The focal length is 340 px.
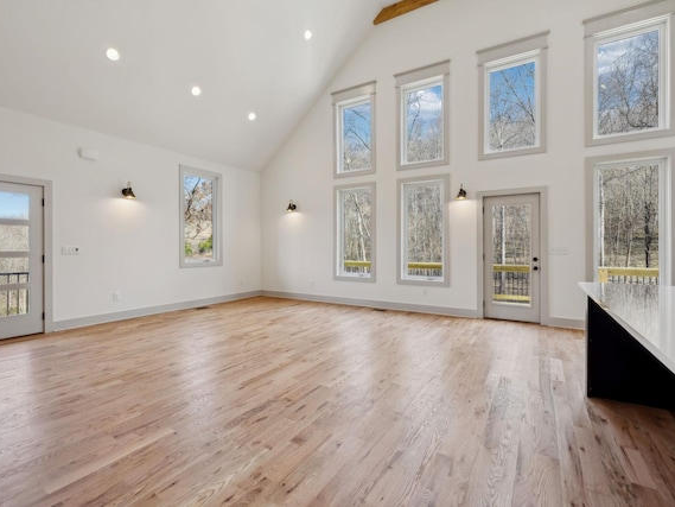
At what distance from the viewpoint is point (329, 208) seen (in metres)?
6.85

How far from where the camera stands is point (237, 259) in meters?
7.41

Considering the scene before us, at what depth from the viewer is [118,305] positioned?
536 cm

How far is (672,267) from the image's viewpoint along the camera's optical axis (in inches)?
159

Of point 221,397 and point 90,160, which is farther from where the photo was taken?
point 90,160

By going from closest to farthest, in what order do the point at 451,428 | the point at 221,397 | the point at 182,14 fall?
the point at 451,428 < the point at 221,397 < the point at 182,14

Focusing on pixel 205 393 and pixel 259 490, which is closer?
pixel 259 490

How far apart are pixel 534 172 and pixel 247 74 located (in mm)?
4715

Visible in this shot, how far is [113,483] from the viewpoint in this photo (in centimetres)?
162

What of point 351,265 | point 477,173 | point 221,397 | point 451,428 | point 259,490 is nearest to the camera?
point 259,490

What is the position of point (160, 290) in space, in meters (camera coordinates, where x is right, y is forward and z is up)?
(-3.04, 5.97, -0.63)

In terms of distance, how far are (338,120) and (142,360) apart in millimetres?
5408

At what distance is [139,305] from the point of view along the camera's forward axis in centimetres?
565

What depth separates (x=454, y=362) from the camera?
326 cm

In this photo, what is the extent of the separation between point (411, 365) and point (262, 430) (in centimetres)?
160

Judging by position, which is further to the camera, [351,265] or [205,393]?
[351,265]

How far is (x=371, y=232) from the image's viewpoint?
6.31 meters

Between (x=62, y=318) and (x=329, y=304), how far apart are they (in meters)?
4.09

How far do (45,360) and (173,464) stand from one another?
272 centimetres

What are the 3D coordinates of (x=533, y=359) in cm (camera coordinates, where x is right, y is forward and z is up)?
(195, 335, -105)

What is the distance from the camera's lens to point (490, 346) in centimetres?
381

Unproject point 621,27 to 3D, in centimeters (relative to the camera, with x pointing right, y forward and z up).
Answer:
(373, 439, 296)

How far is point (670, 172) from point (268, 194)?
6741 mm
